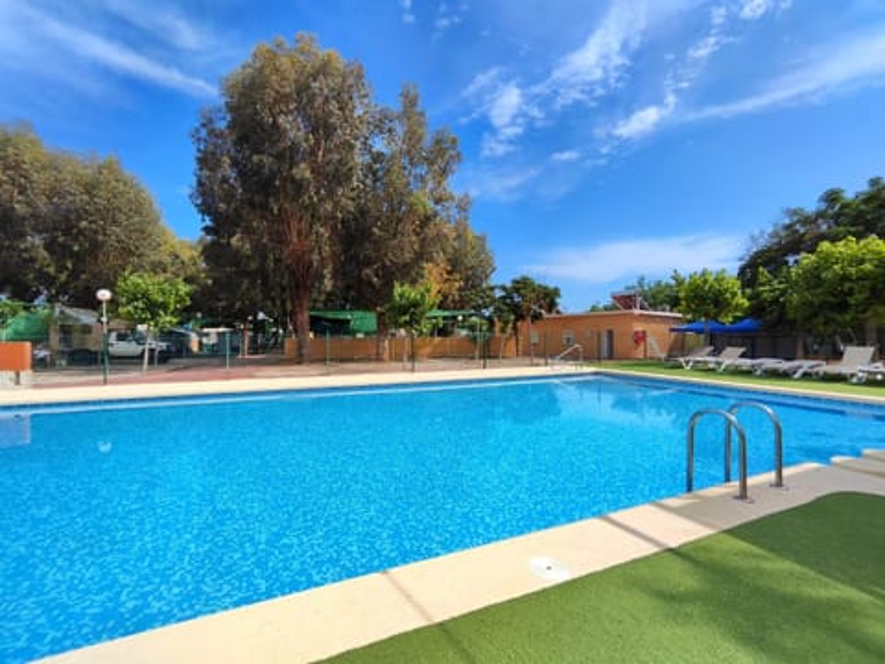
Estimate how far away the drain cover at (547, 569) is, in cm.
269.9
